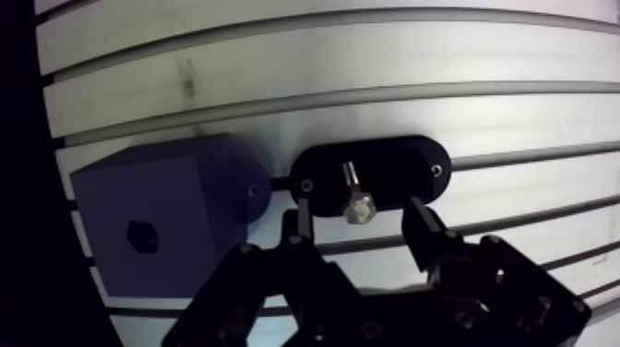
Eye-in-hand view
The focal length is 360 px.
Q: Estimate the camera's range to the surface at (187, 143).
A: 192 millimeters
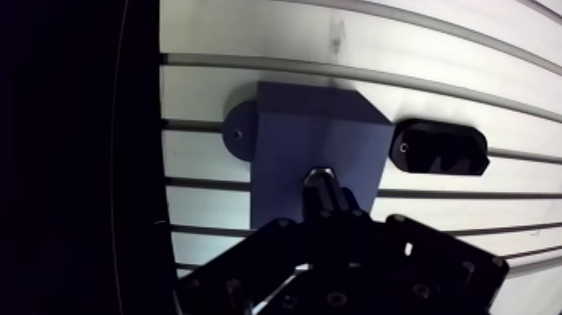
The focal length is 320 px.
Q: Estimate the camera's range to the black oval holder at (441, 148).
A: 218 millimeters
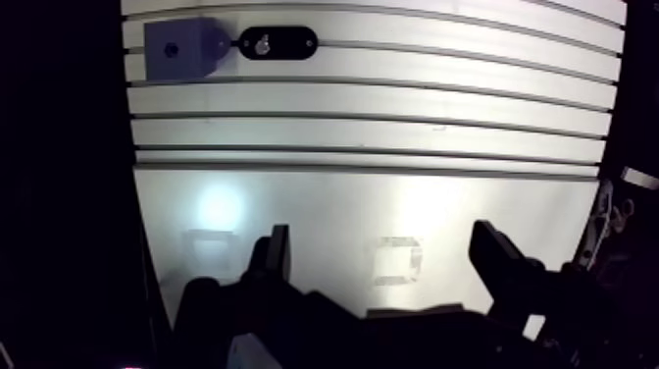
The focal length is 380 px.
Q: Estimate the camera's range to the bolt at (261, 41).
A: 426 millimeters
